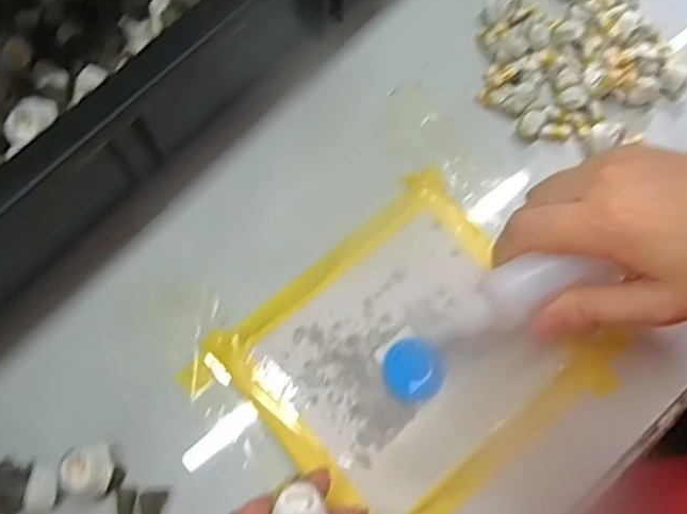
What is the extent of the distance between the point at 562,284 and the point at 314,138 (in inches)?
6.82

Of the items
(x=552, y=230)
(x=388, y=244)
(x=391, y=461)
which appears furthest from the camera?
(x=388, y=244)

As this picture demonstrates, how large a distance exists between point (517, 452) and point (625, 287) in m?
0.10

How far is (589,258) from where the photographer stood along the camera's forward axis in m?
0.27

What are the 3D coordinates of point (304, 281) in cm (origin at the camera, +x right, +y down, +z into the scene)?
(-2.1, 1.3, 34.1)

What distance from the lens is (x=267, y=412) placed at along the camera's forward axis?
318mm

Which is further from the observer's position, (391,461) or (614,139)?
(614,139)

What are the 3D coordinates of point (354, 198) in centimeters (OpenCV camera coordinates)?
(0.6, -3.3, 36.1)

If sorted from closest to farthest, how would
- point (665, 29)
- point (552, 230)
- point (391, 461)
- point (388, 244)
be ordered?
point (552, 230) < point (391, 461) < point (388, 244) < point (665, 29)

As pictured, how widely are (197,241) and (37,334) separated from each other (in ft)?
0.30

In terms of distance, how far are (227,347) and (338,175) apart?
115mm

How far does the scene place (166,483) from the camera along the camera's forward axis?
30.8 cm

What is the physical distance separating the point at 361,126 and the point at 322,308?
0.375 feet

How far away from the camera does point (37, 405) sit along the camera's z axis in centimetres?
30.9

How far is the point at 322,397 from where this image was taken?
1.056 feet

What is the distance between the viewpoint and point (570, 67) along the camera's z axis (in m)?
0.36

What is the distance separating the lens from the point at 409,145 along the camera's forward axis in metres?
0.37

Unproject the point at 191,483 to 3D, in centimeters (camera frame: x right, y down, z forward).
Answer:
(-7.1, 10.6, 31.0)

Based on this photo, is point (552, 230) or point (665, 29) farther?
point (665, 29)

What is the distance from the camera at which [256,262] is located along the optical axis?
1.143ft

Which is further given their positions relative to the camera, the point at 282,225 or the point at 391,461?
the point at 282,225

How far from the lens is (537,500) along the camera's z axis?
32.0 centimetres

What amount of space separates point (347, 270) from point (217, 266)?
0.07 meters
